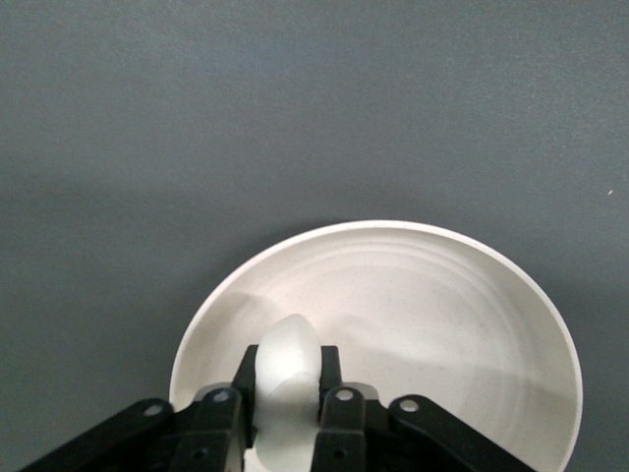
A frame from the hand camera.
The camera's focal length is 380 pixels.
The horizontal offset in the image from the tool tip to the plate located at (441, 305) is 7.4 cm right.
The distance from the fingertips to the bun is 4.3 cm.
The plate sits 19.6 cm from the camera.
From the wrist cam's viewpoint, getting the tool on the plate means going up.
